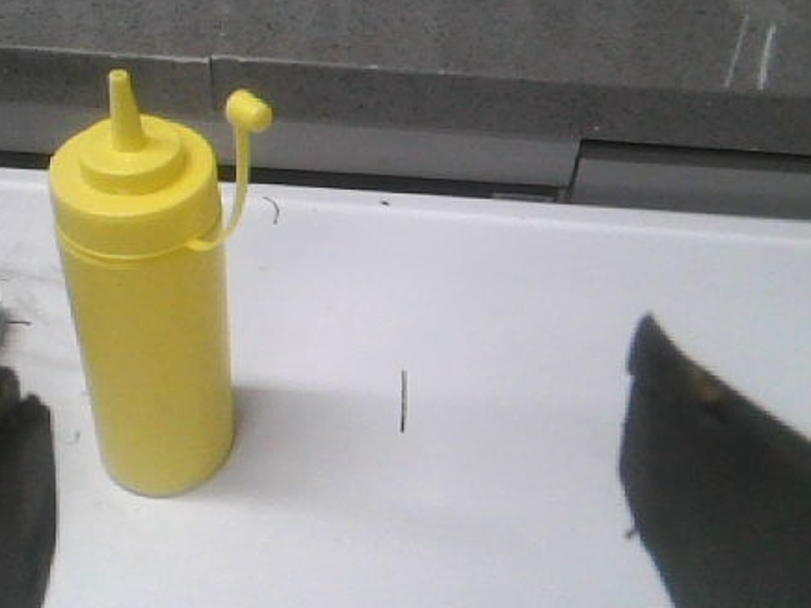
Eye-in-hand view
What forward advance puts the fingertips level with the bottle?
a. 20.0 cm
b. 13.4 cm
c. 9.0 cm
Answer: a.
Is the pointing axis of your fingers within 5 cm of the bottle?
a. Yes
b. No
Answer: b.
